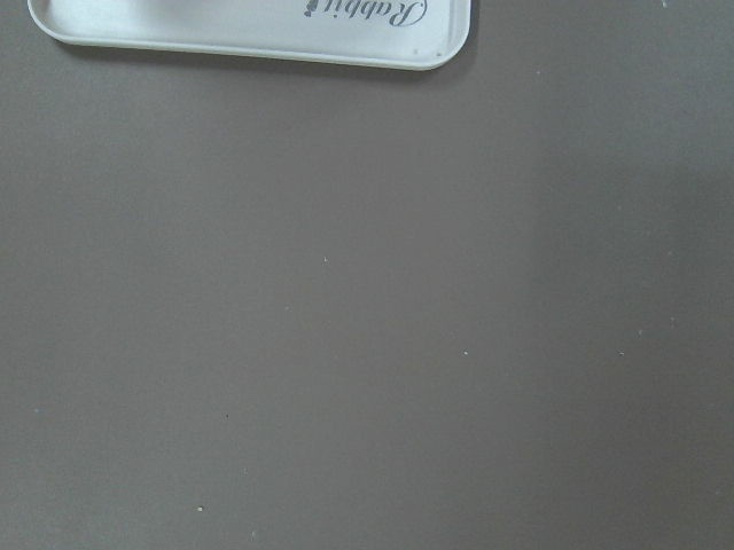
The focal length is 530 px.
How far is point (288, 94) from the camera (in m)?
0.374
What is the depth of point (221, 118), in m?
0.371
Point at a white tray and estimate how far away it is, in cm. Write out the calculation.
Location: (398, 34)
Opposite edges: (49, 34), (467, 34)
Apparent span = 467 − 49 = 418 px
Actual span ≈ 29.0 cm
Distance = focal length × actual span ÷ apparent span = 530 × 29.0 ÷ 418 = 36.8 cm
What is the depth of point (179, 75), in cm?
37.3
